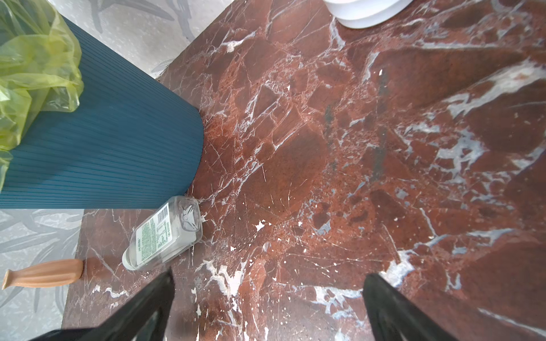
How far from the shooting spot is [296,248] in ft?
0.646

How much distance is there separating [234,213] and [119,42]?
0.493 m

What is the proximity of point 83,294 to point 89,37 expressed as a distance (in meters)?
0.579

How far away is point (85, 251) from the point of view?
0.543 meters

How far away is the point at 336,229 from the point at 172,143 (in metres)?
0.240

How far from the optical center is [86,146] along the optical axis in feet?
0.654

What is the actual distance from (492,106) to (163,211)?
1.157 ft

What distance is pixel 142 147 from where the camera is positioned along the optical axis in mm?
245

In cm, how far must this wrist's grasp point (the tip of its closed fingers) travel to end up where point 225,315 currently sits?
18.0

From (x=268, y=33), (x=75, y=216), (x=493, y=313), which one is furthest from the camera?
(x=75, y=216)

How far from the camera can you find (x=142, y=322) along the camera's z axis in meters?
0.070

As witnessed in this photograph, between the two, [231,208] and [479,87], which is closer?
[479,87]

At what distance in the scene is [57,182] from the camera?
7.81 inches

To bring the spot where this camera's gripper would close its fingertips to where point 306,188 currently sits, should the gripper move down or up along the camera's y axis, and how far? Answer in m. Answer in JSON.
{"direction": "up", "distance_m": 0.034}

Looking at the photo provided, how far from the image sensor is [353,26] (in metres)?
0.206

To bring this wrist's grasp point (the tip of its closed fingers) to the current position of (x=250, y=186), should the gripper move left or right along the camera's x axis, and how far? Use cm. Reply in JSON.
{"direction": "left", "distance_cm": 2.0}

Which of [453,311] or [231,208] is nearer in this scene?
[453,311]

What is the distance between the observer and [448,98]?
0.497ft

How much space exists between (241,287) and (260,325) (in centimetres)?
4.0

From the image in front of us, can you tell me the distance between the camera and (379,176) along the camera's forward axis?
168 millimetres

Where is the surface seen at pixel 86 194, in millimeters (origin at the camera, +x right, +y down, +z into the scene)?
(-214, 24, 228)

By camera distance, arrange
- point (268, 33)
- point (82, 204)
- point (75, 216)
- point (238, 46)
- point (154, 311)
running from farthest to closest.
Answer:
point (75, 216) → point (238, 46) → point (268, 33) → point (82, 204) → point (154, 311)

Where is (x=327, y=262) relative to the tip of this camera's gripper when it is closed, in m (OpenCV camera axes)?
(0.058, 0.028, 0.083)

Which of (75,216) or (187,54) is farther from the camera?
(75,216)

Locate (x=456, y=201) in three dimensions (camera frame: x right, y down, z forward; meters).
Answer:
(0.136, 0.020, 0.137)

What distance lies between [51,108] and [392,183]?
298 mm

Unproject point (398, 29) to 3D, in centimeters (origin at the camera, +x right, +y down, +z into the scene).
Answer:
(12.7, -12.8, 18.4)
